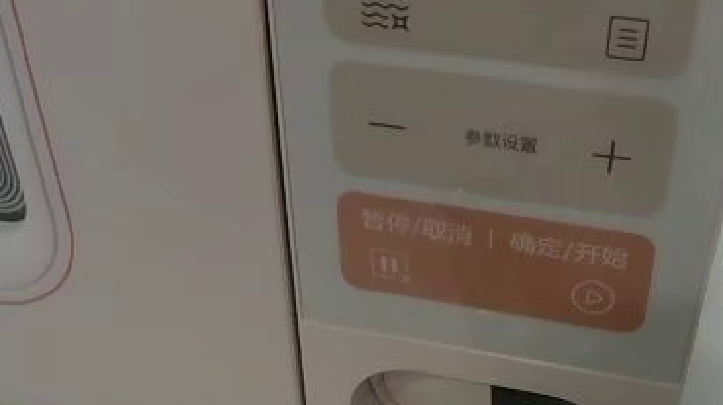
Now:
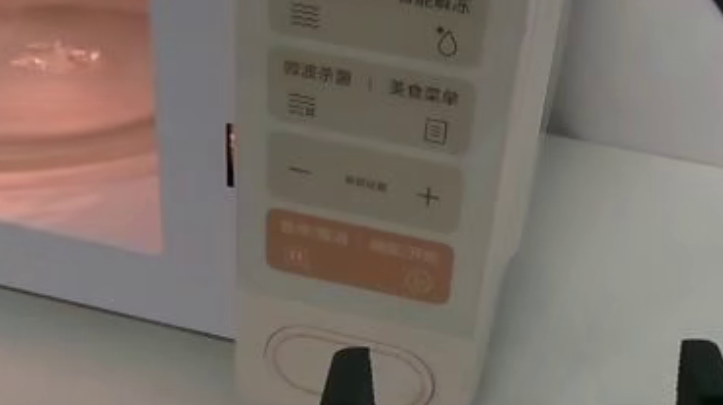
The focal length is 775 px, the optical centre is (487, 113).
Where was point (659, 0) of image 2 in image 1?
out of view
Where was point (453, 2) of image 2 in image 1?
out of view
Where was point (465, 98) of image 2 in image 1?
out of view
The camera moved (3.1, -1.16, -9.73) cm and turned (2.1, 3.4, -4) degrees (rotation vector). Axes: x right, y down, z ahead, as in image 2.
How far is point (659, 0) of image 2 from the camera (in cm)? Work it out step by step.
In image 1: out of view, so can't triangulate
Depth by eye: about 47.5 cm
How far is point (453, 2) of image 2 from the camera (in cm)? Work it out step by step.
In image 1: out of view, so can't triangulate
Depth by eye: about 20.8 cm
